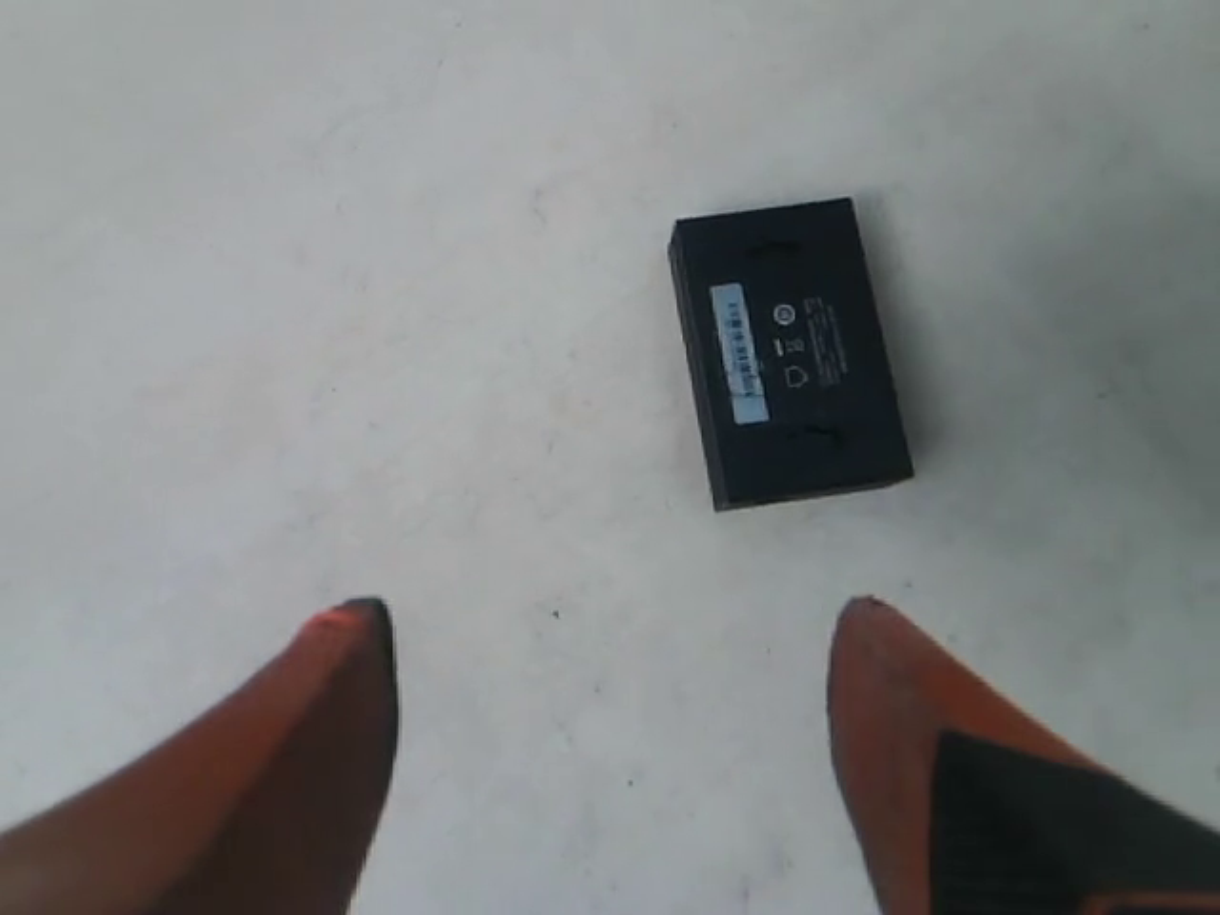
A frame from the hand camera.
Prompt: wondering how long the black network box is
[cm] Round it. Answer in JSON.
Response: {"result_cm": 8}

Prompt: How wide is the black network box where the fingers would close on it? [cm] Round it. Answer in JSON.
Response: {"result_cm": 5}

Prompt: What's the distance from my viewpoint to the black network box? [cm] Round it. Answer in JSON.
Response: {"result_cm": 26}

